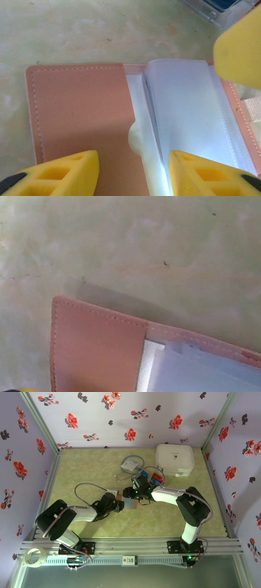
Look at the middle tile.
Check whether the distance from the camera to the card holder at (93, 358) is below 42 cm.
yes
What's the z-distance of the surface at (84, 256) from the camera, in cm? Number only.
18.1
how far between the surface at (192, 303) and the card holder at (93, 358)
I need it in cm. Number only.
6.1
